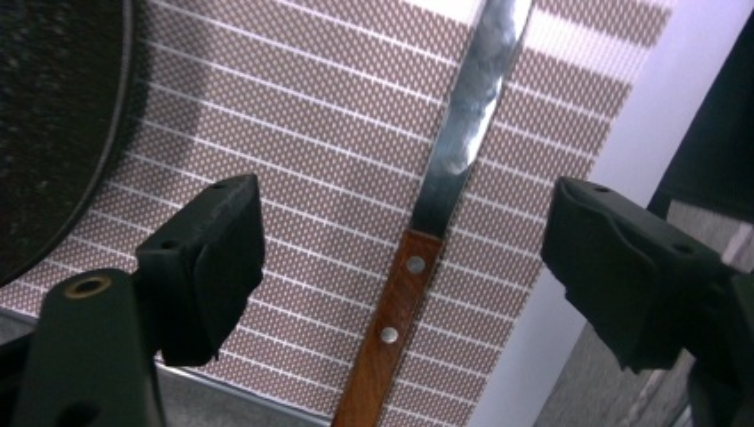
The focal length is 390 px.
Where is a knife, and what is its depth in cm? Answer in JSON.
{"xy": [495, 40], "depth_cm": 11.9}
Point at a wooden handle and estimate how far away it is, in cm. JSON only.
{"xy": [370, 381], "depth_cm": 14.8}
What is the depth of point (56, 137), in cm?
11.7
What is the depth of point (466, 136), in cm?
12.5
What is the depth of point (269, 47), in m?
0.12
